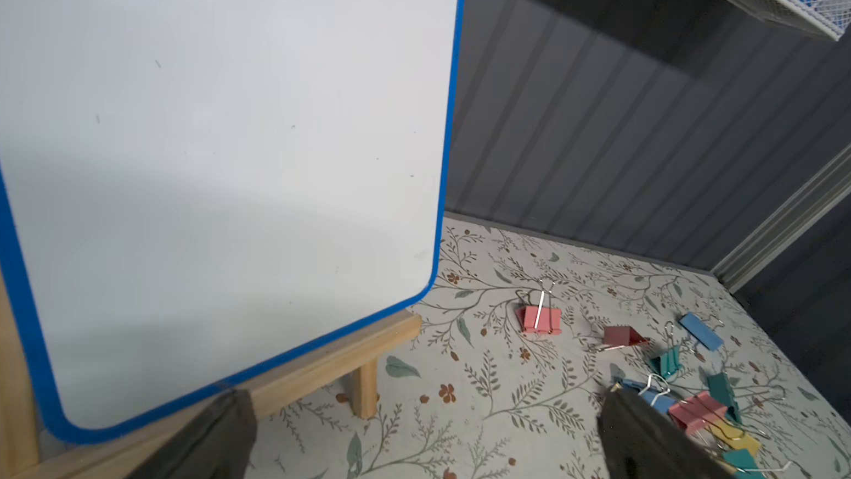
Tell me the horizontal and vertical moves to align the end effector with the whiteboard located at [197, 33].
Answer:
left 8.7 centimetres, up 7.7 centimetres
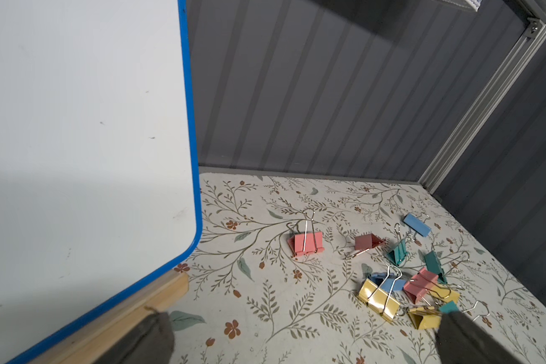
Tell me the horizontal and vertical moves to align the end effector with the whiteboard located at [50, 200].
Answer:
left 12.2 centimetres, up 1.2 centimetres
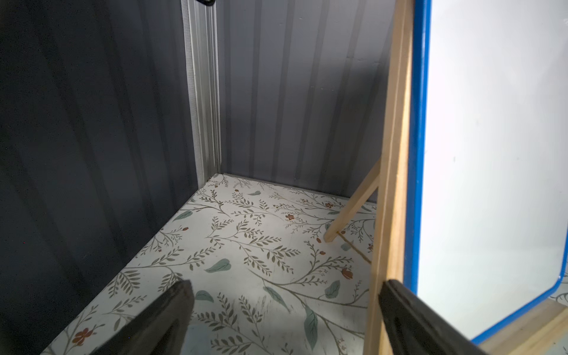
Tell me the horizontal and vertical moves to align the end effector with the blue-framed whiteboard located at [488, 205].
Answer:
right 13.7 centimetres, up 1.2 centimetres
